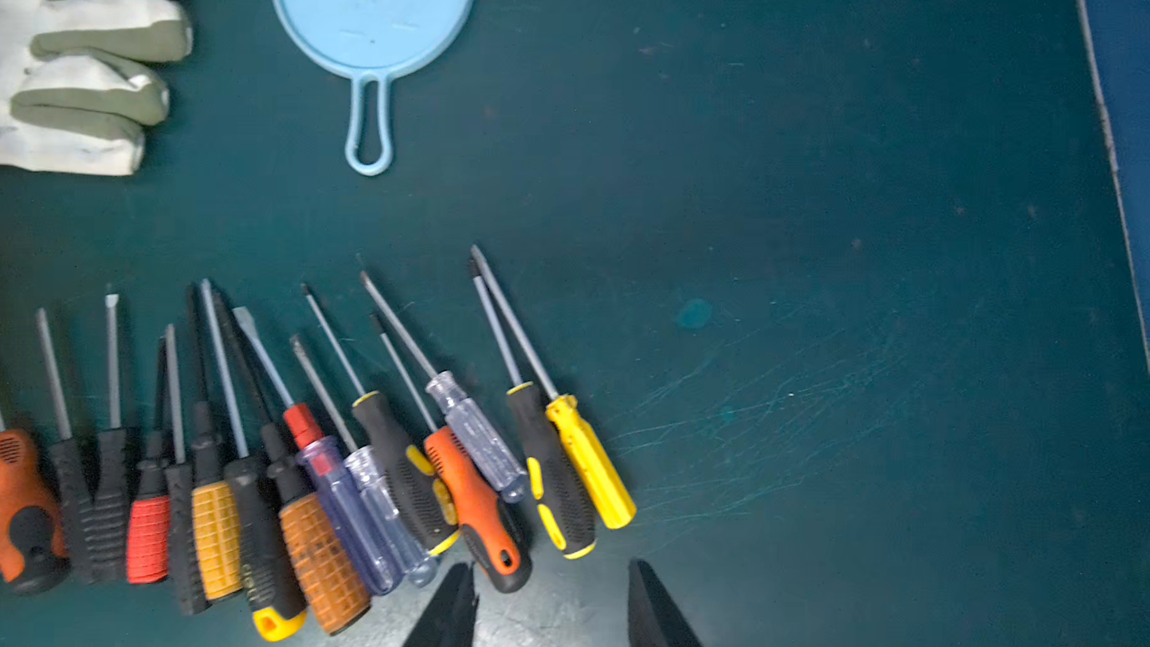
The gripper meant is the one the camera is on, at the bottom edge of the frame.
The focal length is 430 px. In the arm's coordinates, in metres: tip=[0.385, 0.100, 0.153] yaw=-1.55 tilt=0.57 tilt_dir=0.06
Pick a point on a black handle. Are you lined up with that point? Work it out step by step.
Black handle: pixel (411, 477)
Going straight down, the gripper lands at: (546, 502)
Gap right in the image ≈ -0.067 m
Gap up in the image ≈ 0.010 m
Image right, in the arm's axes = (cos(yaw), sin(yaw)) = (cos(-1.55), sin(-1.55)) = (0.021, -1.000)
Image up, in the arm's axes = (-sin(yaw), cos(yaw)) = (1.000, 0.021)
Move = gap right × image right + gap up × image up = -0.067 × (0.021, -1.000) + 0.010 × (1.000, 0.021) = (0.009, 0.067) m
New position = tip + move = (0.385, 0.100) + (0.009, 0.067) = (0.394, 0.167) m
Length of the move = √(0.009² + 0.067²) = 0.068 m
Lined up (within 0.02 m)? 0.068 ≥ 0.02, so no
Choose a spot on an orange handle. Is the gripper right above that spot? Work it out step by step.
Orange handle: pixel (475, 502)
Going straight down, the gripper lands at: (546, 502)
Gap right in the image ≈ -0.035 m
Gap up in the image ≈ 0.000 m
Image right, in the arm's axes = (cos(yaw), sin(yaw)) = (cos(-1.55), sin(-1.55)) = (0.021, -1.000)
Image up, in the arm's axes = (-sin(yaw), cos(yaw)) = (1.000, 0.021)
Move = gap right × image right + gap up × image up = -0.035 × (0.021, -1.000) + 0.000 × (1.000, 0.021) = (-0.001, 0.035) m
New position = tip + move = (0.385, 0.100) + (-0.001, 0.035) = (0.384, 0.135) m
Length of the move = √((-0.001)² + 0.035²) = 0.035 m
Lined up (within 0.02 m)? 0.035 ≥ 0.02, so no
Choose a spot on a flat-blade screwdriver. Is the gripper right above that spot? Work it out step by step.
Flat-blade screwdriver: pixel (614, 504)
Going straight down, the gripper lands at: (546, 502)
Gap right in the image ≈ 0.035 m
Gap up in the image ≈ -0.001 m
Image right, in the arm's axes = (cos(yaw), sin(yaw)) = (cos(-1.55), sin(-1.55)) = (0.021, -1.000)
Image up, in the arm's axes = (-sin(yaw), cos(yaw)) = (1.000, 0.021)
Move = gap right × image right + gap up × image up = 0.035 × (0.021, -1.000) + (-0.001) × (1.000, 0.021) = (0.000, -0.035) m
New position = tip + move = (0.385, 0.100) + (0.000, -0.035) = (0.385, 0.065) m
Length of the move = √(0.000² + (-0.035)²) = 0.035 m
Lined up (within 0.02 m)? 0.035 ≥ 0.02, so no
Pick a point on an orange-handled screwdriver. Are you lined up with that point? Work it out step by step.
Orange-handled screwdriver: pixel (40, 575)
Going straight down, the gripper lands at: (546, 502)
Gap right in the image ≈ -0.267 m
Gap up in the image ≈ -0.040 m
Image right, in the arm's axes = (cos(yaw), sin(yaw)) = (cos(-1.55), sin(-1.55)) = (0.021, -1.000)
Image up, in the arm's axes = (-sin(yaw), cos(yaw)) = (1.000, 0.021)
Move = gap right × image right + gap up × image up = -0.267 × (0.021, -1.000) + (-0.040) × (1.000, 0.021) = (-0.046, 0.266) m
New position = tip + move = (0.385, 0.100) + (-0.046, 0.266) = (0.339, 0.366) m
Length of the move = √((-0.046)² + 0.266²) = 0.270 m
Lined up (within 0.02 m)? 0.270 ≥ 0.02, so no
